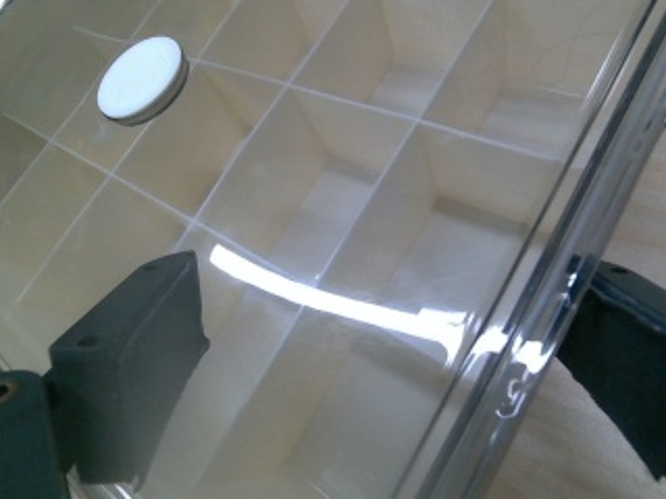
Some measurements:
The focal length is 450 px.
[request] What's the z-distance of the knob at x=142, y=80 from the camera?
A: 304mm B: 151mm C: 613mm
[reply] B: 151mm
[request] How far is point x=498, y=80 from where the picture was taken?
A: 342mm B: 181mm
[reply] B: 181mm
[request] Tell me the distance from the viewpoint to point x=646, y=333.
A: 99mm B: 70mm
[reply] B: 70mm
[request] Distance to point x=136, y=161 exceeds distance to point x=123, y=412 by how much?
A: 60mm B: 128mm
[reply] B: 128mm
